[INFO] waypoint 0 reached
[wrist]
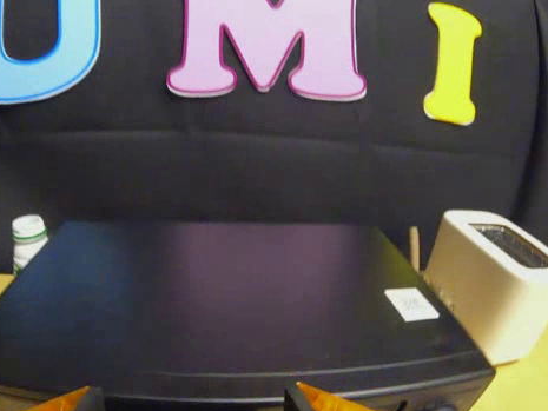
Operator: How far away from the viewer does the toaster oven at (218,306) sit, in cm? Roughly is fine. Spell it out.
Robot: Twenty-four centimetres.
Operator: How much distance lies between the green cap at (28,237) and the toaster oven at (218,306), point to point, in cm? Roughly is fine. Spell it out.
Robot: Twenty-eight centimetres.
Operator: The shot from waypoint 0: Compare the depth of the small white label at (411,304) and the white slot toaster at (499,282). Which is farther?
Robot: The white slot toaster.
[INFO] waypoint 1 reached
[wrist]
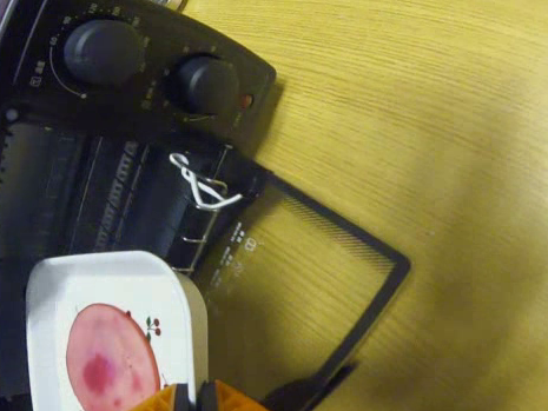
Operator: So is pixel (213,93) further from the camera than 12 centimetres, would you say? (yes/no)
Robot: Yes.
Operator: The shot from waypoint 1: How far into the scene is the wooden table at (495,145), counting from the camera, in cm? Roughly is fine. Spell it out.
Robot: Twenty centimetres.
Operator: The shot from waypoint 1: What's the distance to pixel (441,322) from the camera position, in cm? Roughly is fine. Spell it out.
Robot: Twenty-one centimetres.
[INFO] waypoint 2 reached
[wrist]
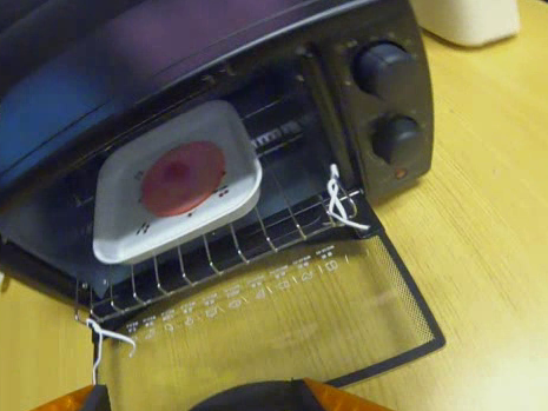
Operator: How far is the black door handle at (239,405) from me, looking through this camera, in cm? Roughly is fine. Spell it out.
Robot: Twenty-six centimetres.
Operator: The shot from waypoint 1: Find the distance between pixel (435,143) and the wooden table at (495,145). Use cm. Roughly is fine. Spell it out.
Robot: Four centimetres.
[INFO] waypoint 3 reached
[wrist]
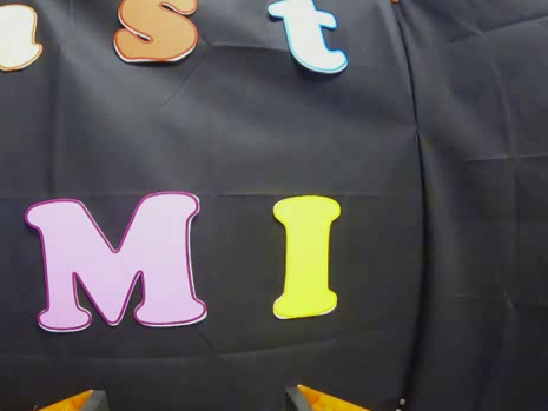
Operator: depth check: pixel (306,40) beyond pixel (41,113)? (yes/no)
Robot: Yes.
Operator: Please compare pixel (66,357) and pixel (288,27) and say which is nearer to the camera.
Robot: Pixel (66,357).
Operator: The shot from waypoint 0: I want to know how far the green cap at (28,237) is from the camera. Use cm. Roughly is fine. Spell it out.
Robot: Thirty-seven centimetres.
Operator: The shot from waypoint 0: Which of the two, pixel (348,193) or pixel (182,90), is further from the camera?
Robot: Pixel (348,193).
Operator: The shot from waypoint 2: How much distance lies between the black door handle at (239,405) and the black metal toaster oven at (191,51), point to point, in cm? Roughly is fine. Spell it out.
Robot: Twenty-eight centimetres.
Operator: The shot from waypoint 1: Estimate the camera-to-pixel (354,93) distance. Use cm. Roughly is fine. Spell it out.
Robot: Twenty-five centimetres.
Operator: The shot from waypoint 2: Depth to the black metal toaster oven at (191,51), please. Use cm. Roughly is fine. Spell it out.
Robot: Nineteen centimetres.
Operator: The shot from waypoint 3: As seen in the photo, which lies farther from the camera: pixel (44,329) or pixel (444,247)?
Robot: Pixel (444,247).
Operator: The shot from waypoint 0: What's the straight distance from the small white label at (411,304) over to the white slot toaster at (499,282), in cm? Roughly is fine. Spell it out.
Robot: Twenty-four centimetres.
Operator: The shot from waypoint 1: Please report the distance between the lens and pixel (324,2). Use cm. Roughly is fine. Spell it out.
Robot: Twenty-five centimetres.
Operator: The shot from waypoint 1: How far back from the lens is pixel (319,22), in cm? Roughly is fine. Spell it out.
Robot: Twenty-six centimetres.
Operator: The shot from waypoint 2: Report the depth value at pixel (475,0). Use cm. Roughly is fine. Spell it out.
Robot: Thirty-three centimetres.
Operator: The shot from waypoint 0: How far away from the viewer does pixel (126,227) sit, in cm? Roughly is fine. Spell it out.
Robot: Thirty-four centimetres.
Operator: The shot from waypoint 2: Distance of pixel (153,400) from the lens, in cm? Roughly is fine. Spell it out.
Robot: Twenty-eight centimetres.
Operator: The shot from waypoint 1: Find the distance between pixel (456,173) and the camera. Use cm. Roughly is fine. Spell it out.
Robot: Twenty-one centimetres.
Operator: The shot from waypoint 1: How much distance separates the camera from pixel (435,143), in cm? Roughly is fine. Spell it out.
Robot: Twenty-two centimetres.
